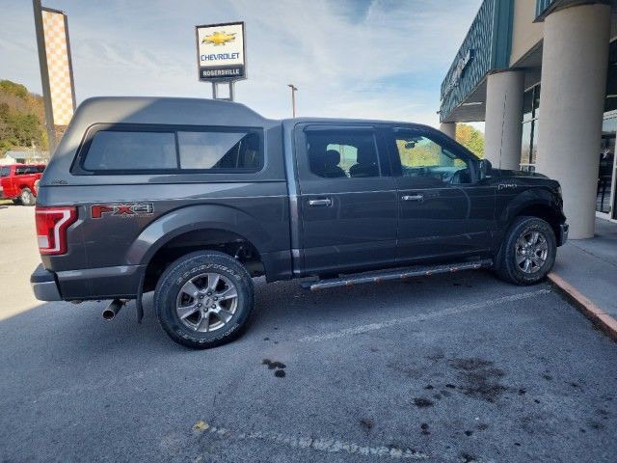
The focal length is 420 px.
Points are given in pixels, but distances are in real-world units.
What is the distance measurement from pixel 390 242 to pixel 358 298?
93 cm

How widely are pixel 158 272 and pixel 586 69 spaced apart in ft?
24.8

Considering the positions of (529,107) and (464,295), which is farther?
(529,107)

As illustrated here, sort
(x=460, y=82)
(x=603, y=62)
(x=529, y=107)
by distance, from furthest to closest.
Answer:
(x=460, y=82) → (x=529, y=107) → (x=603, y=62)

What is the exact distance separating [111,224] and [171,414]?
1.57 metres

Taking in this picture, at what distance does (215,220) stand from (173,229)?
364 mm

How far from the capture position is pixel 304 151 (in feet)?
13.5

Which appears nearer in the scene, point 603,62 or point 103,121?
point 103,121

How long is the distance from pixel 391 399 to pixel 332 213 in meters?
1.85

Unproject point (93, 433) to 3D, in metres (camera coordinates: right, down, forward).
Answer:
(-1.34, 1.25, 2.62)

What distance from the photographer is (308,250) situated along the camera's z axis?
411cm

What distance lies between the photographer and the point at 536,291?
505 cm

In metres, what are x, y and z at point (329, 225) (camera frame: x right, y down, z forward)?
(0.20, -0.06, 4.14)

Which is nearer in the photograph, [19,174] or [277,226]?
[277,226]

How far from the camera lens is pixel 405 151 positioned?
4609 mm

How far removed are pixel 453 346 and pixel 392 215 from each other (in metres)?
1.42

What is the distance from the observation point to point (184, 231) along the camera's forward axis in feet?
11.9

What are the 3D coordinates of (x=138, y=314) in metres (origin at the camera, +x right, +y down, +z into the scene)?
(-1.49, 0.73, 3.70)

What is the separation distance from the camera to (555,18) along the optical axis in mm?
7332

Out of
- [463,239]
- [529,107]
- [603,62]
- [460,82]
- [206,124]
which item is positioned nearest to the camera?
[206,124]

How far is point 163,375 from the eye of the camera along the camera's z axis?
10.9ft

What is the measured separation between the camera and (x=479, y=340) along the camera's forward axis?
3.78 m

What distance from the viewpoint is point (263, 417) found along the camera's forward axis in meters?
2.75
